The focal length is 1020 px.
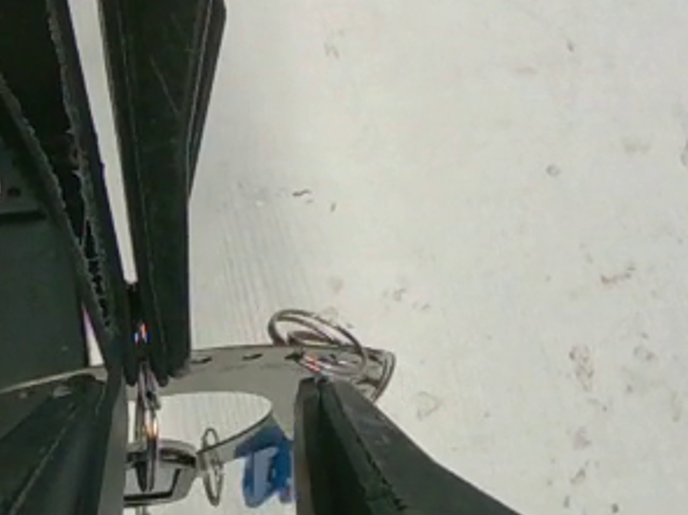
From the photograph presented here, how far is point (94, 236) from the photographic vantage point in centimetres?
15.2

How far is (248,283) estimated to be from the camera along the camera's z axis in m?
0.46

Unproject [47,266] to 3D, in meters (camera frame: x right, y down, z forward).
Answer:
(-0.132, 0.004, 0.438)

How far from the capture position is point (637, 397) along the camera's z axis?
1.599ft

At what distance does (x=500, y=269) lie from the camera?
1.626ft

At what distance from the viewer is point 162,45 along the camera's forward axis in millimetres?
142

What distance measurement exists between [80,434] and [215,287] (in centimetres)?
34.5

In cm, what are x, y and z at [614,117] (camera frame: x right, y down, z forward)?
(13.8, -7.2, 54.4)

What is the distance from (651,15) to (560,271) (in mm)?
170

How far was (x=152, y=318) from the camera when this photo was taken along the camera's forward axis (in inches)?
6.32

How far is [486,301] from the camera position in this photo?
487 mm

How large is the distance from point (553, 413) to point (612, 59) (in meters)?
0.20

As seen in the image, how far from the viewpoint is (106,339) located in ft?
0.52

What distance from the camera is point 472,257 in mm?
494

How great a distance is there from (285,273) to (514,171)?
132 millimetres

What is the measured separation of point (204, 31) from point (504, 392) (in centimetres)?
35.4

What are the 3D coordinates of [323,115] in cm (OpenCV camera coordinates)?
(-1.2, -7.0, 50.4)
